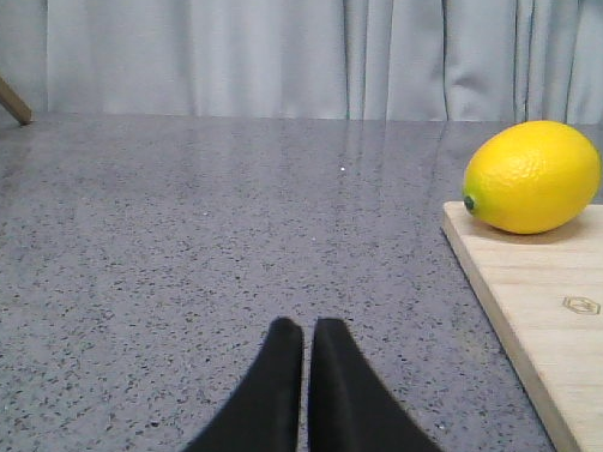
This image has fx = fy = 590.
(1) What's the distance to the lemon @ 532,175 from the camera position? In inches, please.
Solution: Close to 13.2 inches.
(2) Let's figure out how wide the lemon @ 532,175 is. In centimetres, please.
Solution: It's about 7.8 centimetres across.
